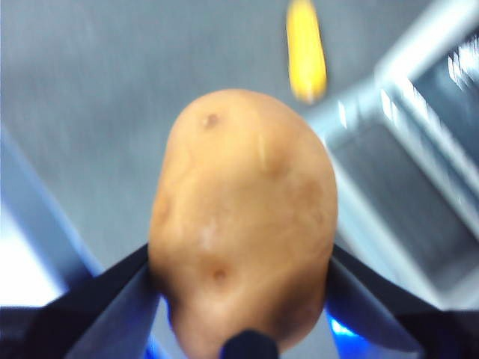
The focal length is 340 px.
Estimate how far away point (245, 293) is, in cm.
8.0
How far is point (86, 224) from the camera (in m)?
0.385
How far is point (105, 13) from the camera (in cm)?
43.8
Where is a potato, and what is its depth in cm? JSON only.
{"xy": [245, 207], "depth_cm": 8.3}
